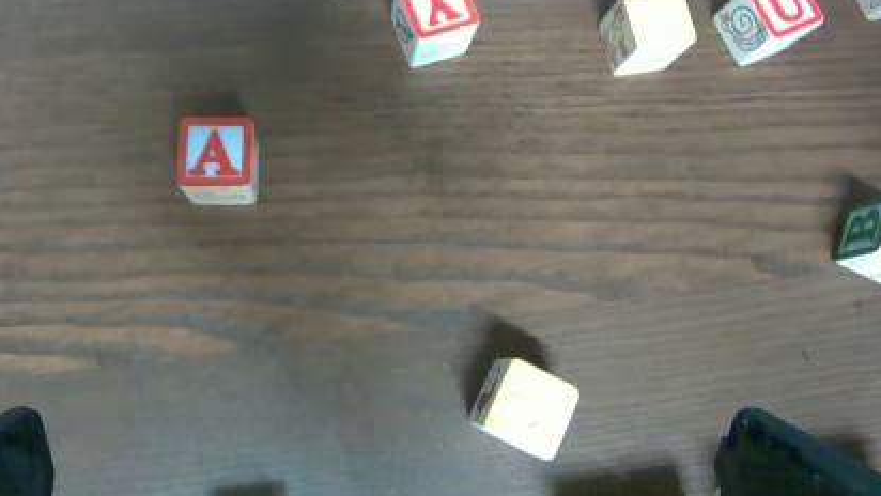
the block seen at (529, 398) offset left or right of the gripper (mm; use signs: + is right): 60
end effector lateral offset to the pale cube seen at (646, 28) (mm; count right as positive): 123
fingertip approach offset of the block seen at (529, 398) (mm): 141
